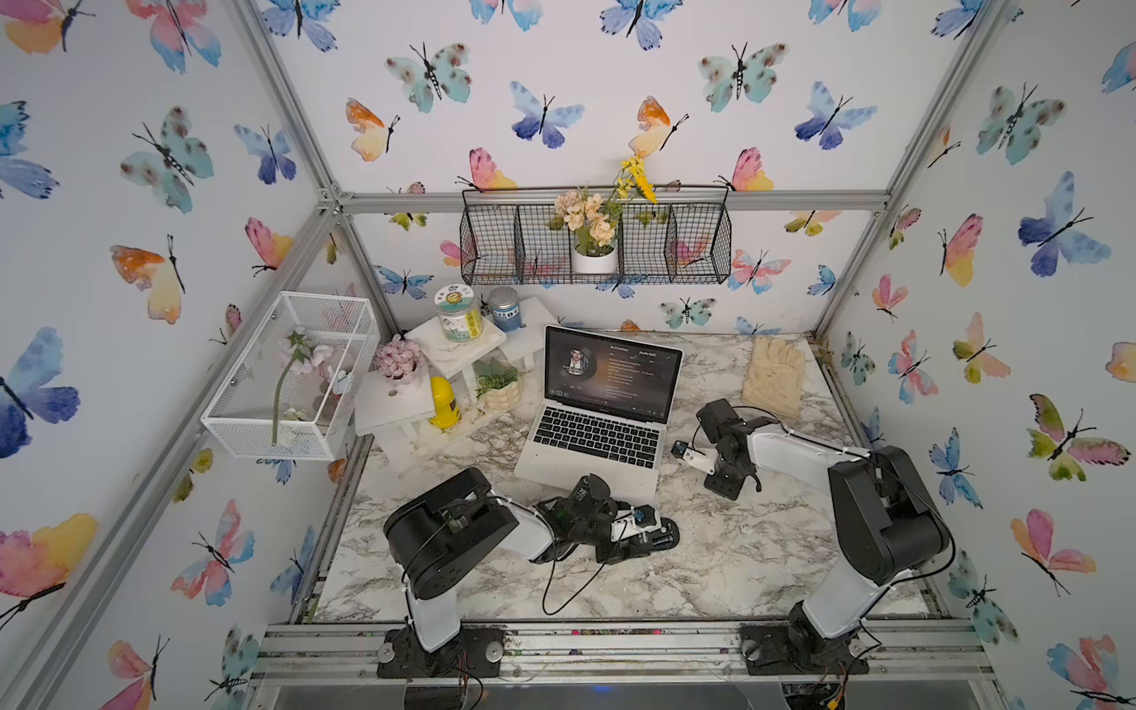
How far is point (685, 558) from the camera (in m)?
0.86
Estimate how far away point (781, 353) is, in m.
1.18
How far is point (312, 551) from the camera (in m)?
0.91
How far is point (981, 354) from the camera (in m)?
0.75
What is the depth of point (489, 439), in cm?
102.5
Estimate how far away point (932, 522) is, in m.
0.49
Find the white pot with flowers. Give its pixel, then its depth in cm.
(593, 219), 82.6 cm
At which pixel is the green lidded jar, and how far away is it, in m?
(462, 312), 0.845 m
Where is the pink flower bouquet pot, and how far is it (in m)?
(399, 359), 0.826 m
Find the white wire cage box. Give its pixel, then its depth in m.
(302, 378), 0.761 m
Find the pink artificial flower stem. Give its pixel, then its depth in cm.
(299, 349), 76.0 cm
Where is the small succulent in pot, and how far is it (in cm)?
(499, 390), 98.9 cm
